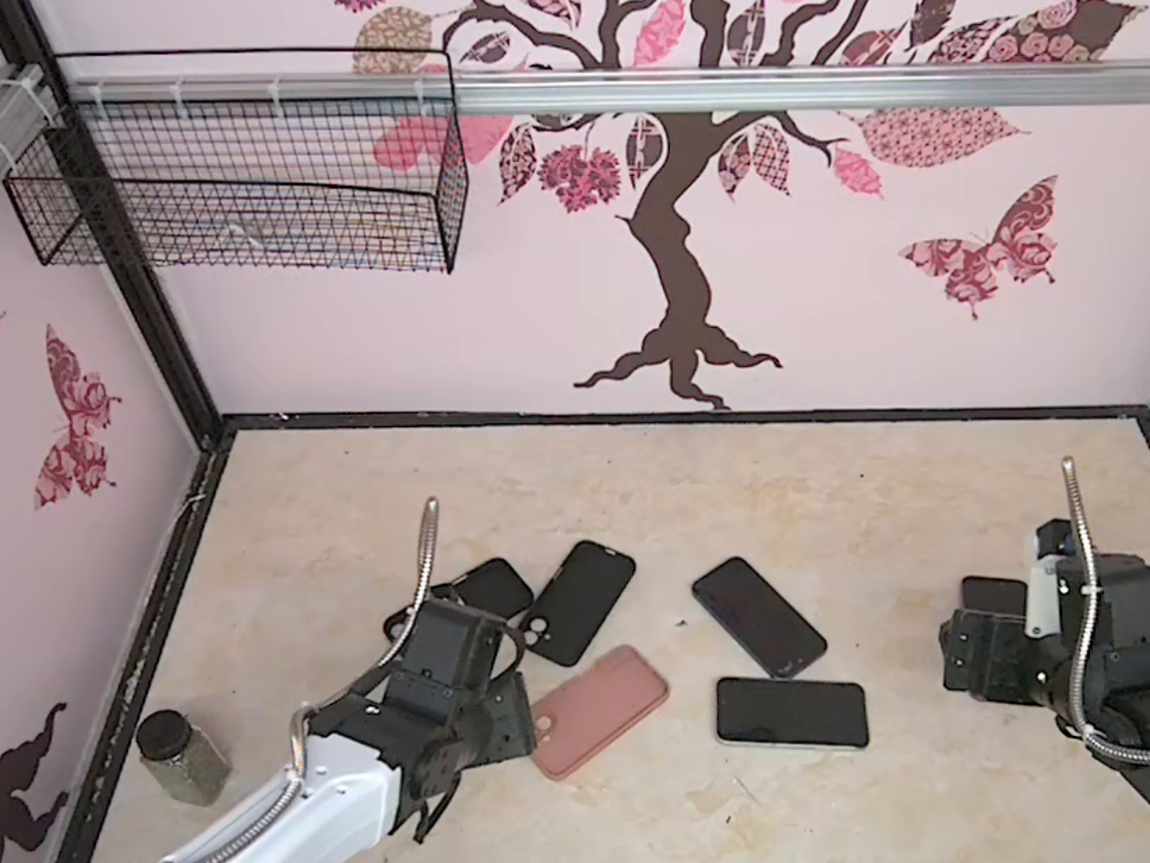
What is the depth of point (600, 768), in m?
0.95
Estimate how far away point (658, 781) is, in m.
0.94
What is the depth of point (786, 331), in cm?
121.2
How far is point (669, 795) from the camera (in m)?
0.93
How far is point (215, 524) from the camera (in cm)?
113.4
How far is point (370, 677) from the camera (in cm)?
69.5
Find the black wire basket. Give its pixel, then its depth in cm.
(357, 186), 82.1 cm
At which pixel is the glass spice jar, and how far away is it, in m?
(169, 746), 0.858 m
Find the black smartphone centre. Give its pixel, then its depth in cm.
(734, 592), 108.2 cm
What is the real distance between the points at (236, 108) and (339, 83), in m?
0.10
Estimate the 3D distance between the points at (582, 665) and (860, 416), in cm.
48.3
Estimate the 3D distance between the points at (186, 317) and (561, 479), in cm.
46.3
